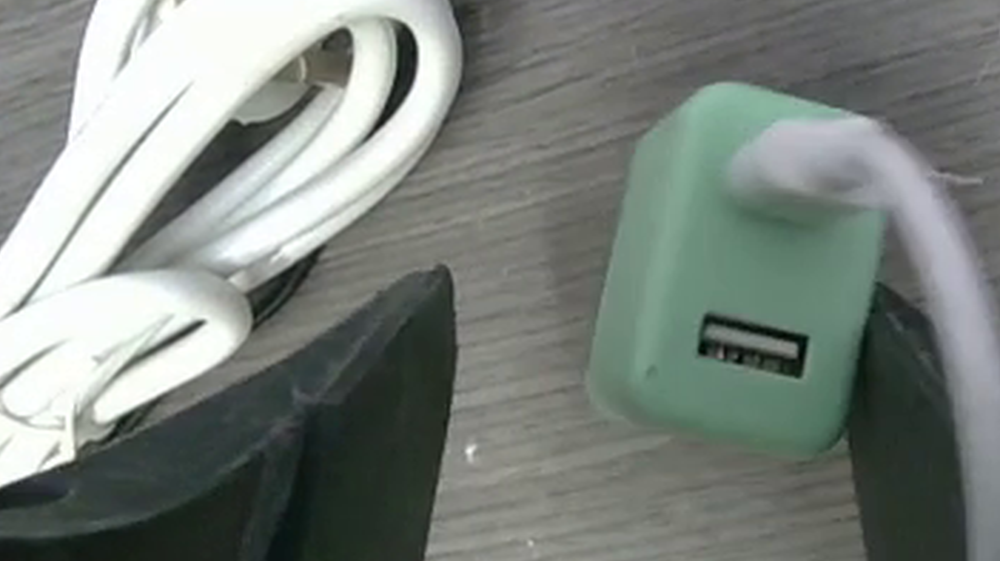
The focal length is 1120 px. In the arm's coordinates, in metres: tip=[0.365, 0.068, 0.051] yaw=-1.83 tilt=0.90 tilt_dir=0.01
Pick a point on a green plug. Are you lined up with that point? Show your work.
Green plug: pixel (730, 320)
Where the gripper would land if lowered straight down: (641, 309)
Gap right in the image ≈ 0.019 m
Gap up in the image ≈ 0.003 m
Image right, in the arm's axes = (cos(yaw), sin(yaw)) = (cos(-1.83), sin(-1.83)) = (-0.256, -0.967)
Image up, in the arm's axes = (-sin(yaw), cos(yaw)) = (0.967, -0.256)
Move = gap right × image right + gap up × image up = 0.019 × (-0.256, -0.967) + 0.003 × (0.967, -0.256) = (-0.002, -0.019) m
Target = tip + move = (0.365, 0.068) + (-0.002, -0.019) = (0.363, 0.049) m
Distance to move = √((-0.002)² + (-0.019)²) = 0.019 m
Lined up (within 0.02 m)? 0.019 < 0.02, so yes
